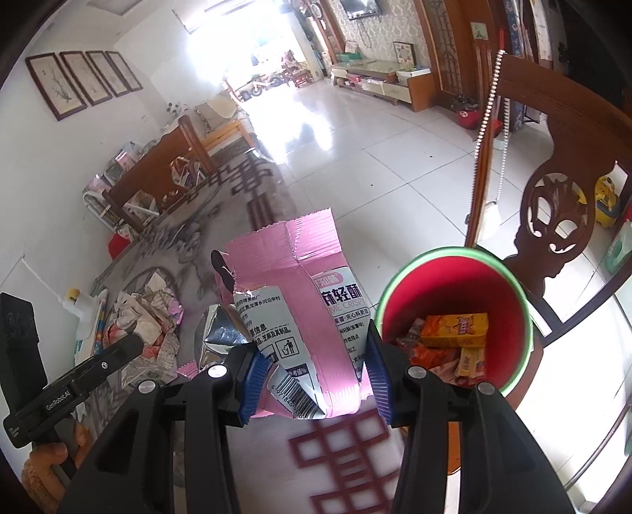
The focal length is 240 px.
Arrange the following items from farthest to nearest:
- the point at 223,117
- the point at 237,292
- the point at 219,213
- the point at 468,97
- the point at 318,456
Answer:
the point at 223,117 > the point at 468,97 > the point at 219,213 > the point at 318,456 > the point at 237,292

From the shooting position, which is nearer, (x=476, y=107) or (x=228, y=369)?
(x=228, y=369)

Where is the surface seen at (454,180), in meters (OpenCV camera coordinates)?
(0.859, -0.533, 1.274)

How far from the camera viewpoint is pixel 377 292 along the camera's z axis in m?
1.082

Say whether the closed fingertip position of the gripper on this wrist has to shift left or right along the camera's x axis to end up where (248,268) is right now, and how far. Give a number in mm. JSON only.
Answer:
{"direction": "left", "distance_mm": 35}

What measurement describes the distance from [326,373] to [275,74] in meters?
5.711

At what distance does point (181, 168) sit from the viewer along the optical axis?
5.210 ft

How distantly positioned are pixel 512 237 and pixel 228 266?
4.428 ft

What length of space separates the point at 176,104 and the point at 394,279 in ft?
12.541

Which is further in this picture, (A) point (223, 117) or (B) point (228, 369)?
(A) point (223, 117)

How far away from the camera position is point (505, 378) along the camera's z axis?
231 millimetres

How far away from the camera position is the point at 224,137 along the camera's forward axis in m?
1.739

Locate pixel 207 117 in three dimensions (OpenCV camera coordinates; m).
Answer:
(-1.439, -1.959, 2.527)

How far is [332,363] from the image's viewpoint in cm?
9.5

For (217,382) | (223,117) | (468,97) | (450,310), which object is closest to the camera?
(217,382)

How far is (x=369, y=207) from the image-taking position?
1398 millimetres

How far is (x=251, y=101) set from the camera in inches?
164.83

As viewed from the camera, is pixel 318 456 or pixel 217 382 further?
pixel 318 456

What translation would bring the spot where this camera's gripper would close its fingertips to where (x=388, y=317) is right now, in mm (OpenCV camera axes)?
(111, 43, 233)

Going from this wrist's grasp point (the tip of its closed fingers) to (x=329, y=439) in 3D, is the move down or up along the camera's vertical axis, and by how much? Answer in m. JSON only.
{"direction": "down", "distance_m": 0.135}

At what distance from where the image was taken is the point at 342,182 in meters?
1.627

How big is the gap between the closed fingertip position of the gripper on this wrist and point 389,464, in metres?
0.169

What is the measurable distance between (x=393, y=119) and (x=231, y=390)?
2.461 metres

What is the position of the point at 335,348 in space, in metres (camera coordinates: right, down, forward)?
(0.008, 0.034, 0.097)

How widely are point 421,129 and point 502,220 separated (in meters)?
1.132

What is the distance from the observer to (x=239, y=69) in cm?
361.2

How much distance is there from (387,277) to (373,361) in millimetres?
1059
